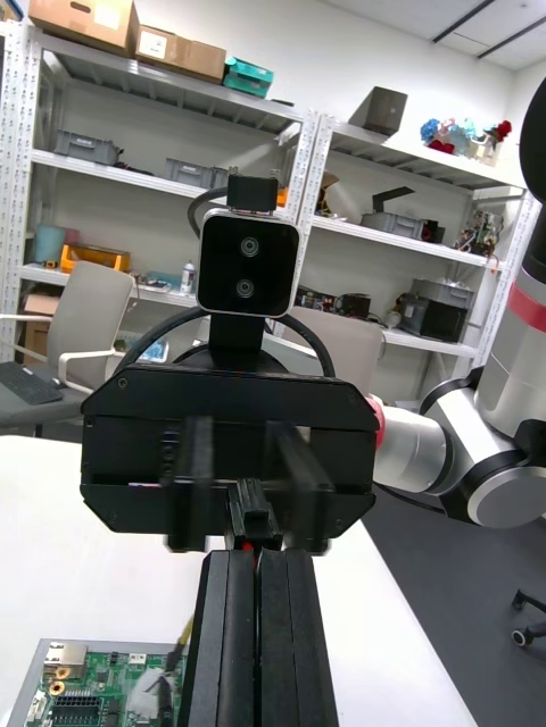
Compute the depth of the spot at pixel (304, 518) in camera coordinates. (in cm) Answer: Somewhere near 11 cm.
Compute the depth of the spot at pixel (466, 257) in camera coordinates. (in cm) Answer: Somewhere near 265 cm.
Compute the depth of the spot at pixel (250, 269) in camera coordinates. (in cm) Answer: Somewhere near 20 cm.
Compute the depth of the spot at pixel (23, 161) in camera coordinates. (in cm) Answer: Somewhere near 210 cm.
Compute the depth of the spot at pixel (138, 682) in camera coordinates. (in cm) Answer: Somewhere near 31 cm.
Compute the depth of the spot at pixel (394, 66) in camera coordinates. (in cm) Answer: Somewhere near 267 cm.
